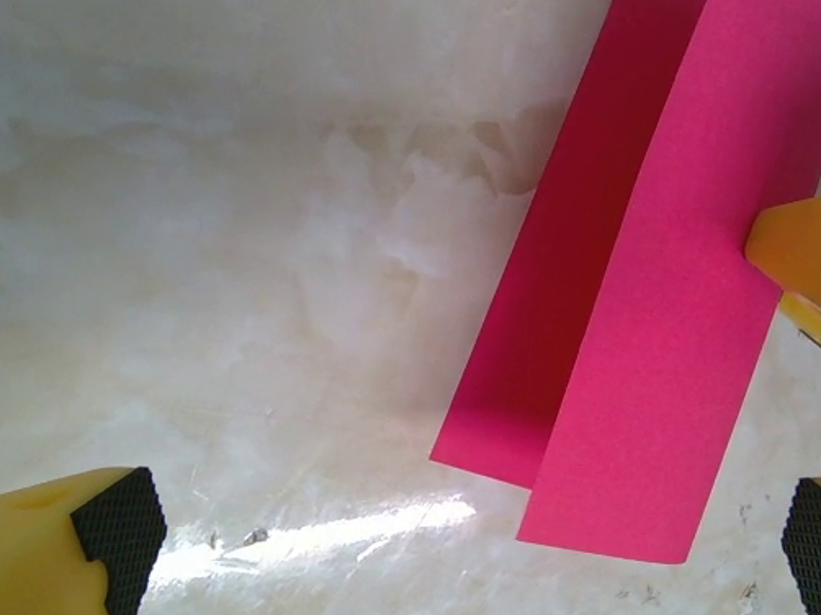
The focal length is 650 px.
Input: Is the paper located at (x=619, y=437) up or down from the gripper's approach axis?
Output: Down.
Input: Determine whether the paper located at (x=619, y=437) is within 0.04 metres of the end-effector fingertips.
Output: No.
